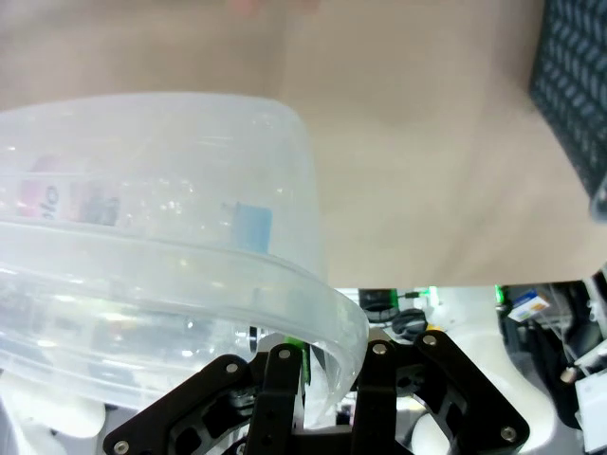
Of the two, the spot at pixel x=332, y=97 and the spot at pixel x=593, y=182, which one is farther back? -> spot at pixel x=332, y=97
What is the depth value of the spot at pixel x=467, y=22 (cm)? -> 18.8
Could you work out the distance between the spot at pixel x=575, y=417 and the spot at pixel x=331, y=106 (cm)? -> 185.7
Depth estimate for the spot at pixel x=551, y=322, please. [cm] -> 180.2
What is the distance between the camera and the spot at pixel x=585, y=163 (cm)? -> 17.4
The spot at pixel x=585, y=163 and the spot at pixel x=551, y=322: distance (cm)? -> 226.0
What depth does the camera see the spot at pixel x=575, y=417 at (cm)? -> 112.3
